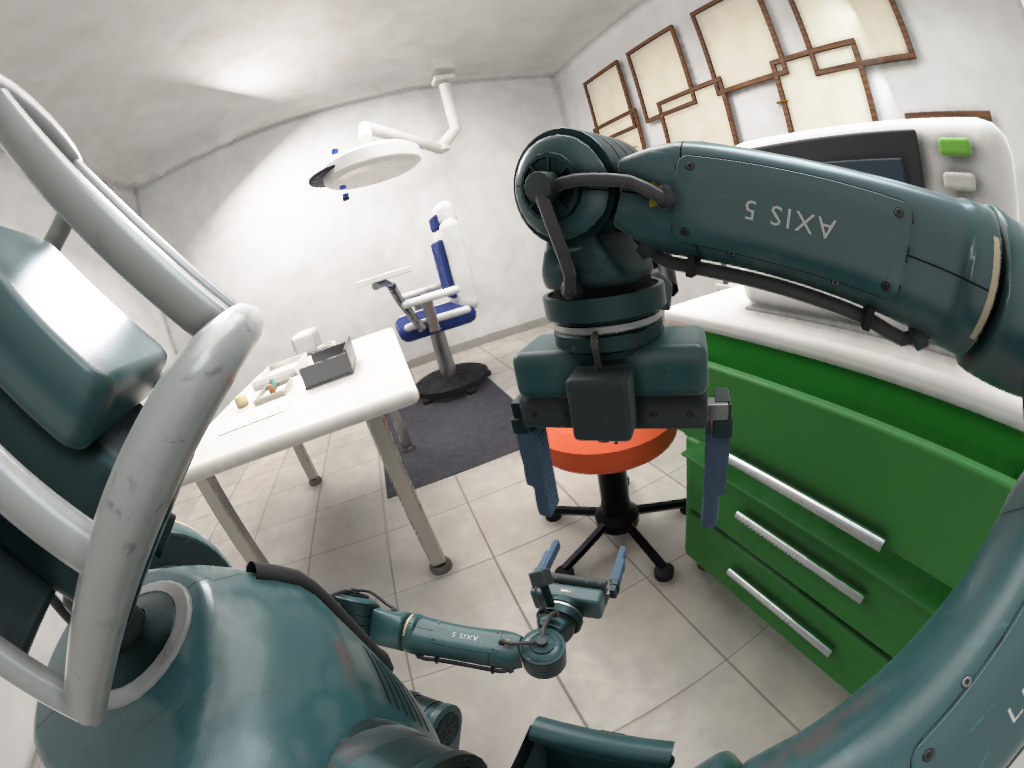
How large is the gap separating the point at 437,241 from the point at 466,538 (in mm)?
2142

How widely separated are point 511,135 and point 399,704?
4719mm

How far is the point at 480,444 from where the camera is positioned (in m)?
2.242

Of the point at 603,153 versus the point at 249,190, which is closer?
the point at 603,153

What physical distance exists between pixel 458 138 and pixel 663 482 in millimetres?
3905

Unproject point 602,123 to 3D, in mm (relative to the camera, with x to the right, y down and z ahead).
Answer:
(924, -2660, 3395)

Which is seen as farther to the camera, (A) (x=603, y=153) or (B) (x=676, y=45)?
(B) (x=676, y=45)

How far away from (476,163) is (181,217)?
3267 millimetres

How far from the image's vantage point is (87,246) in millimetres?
1801

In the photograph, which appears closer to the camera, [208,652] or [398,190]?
[208,652]

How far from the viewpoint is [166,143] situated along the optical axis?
84.57 inches

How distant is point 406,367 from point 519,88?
4.129 m

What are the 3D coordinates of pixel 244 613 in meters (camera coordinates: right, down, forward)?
(-0.141, 0.121, 0.152)

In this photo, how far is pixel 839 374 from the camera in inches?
19.09

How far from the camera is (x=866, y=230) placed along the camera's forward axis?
0.321 ft

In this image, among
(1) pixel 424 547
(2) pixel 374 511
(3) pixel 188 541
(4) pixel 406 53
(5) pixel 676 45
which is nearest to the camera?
(3) pixel 188 541

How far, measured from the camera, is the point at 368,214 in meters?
3.617

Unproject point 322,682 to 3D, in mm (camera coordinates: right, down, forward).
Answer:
(-92, 144, 139)

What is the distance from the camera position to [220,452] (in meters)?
0.949

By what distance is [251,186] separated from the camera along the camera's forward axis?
3094mm

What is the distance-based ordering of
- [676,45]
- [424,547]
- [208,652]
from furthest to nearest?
[676,45] > [424,547] > [208,652]

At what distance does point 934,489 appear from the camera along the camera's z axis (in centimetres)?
28.0

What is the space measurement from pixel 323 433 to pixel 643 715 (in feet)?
3.680
